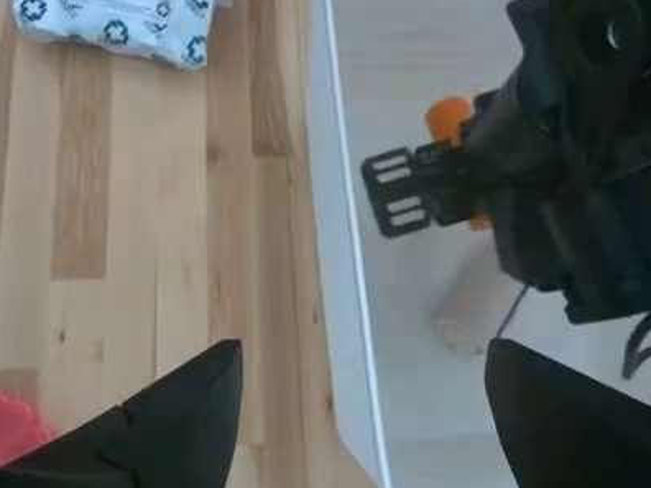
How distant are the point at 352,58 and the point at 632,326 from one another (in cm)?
34.9

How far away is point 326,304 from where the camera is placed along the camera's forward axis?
0.47 metres

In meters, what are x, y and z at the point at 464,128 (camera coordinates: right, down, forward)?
(0.081, -0.067, 0.317)

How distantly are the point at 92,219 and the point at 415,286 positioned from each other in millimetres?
299

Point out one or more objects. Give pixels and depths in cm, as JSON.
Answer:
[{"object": "beige roll", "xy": [467, 317], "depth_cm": 45.9}]

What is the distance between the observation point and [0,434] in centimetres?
39.3

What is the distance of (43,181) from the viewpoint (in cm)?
47.5

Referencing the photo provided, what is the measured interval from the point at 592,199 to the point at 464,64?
1.029 ft

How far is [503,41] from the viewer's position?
0.49m

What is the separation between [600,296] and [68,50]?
1.671 feet

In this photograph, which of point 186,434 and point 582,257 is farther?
point 582,257

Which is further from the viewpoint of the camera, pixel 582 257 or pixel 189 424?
pixel 582 257

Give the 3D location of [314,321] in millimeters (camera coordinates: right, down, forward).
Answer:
(-10, 70, 477)

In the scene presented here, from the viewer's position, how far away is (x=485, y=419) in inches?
18.50

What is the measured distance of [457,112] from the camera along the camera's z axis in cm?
34.8

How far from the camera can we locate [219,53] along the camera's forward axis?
0.54 metres

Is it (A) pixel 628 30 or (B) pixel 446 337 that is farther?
(B) pixel 446 337

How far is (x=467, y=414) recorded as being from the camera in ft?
1.54
